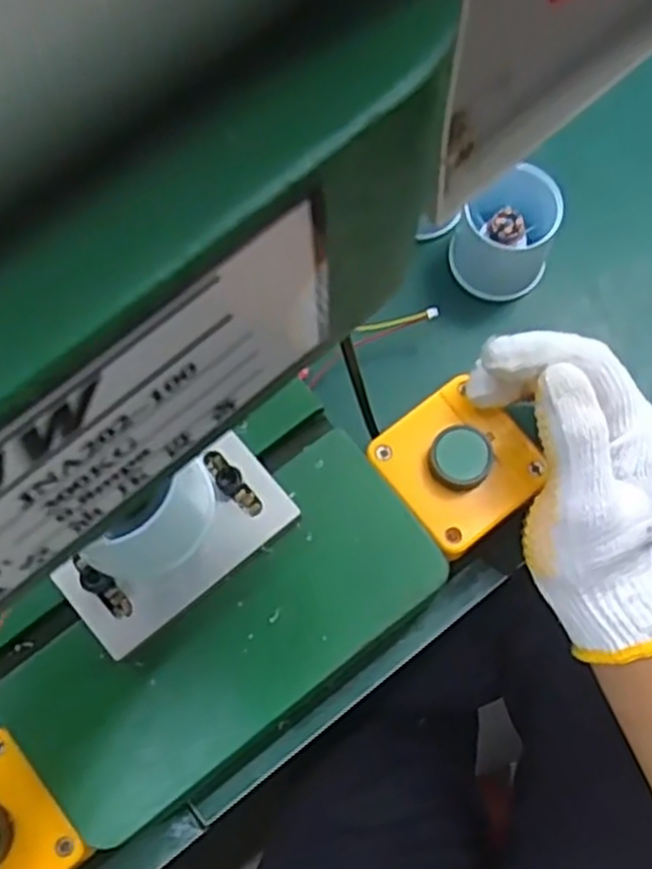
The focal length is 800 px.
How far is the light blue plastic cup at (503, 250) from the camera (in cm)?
44.0
